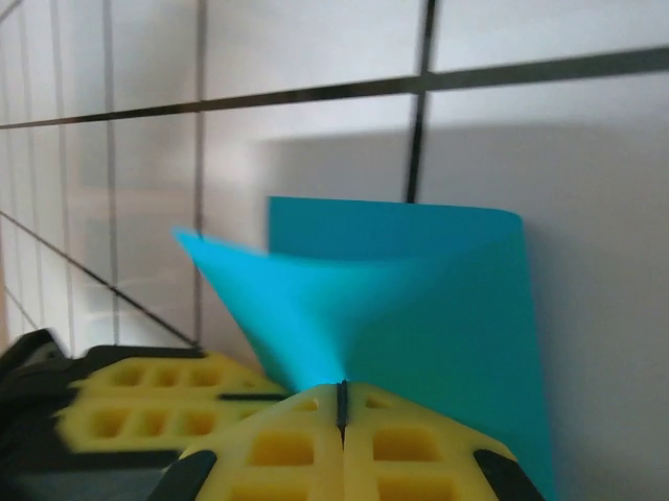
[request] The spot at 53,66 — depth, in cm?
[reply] 29.3 cm
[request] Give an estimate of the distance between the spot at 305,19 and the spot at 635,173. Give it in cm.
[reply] 9.2 cm
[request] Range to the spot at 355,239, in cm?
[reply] 11.0 cm
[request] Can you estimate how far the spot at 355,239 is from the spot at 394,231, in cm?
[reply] 1.3 cm
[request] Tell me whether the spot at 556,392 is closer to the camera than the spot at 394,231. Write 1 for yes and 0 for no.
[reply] 1
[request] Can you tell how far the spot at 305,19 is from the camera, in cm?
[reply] 11.6 cm
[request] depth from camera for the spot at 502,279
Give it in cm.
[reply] 8.1 cm
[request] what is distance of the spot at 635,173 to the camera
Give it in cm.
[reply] 6.7 cm
